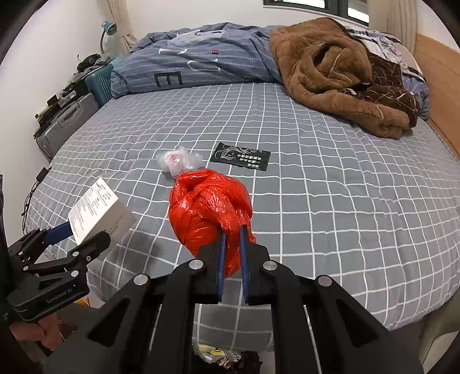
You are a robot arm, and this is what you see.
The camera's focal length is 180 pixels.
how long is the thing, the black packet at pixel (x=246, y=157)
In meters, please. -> 0.120 meters
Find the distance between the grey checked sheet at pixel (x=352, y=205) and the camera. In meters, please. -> 0.278 meters
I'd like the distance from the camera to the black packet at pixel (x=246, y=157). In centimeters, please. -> 36.8 centimeters
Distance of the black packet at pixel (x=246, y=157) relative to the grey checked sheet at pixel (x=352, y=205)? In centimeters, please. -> 23.5 centimeters
